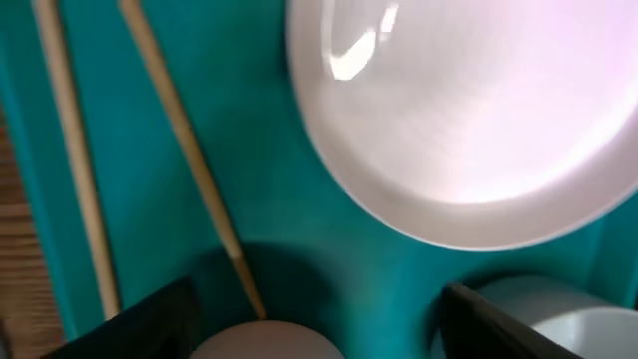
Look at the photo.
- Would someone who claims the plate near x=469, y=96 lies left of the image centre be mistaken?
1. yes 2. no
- 1
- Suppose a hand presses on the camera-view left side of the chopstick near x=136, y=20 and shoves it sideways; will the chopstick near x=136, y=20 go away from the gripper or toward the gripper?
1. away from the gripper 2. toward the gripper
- 2
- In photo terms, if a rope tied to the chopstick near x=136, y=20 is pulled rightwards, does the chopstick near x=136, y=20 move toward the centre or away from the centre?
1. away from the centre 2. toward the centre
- 2
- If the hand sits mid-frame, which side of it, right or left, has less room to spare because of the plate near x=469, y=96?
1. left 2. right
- 2
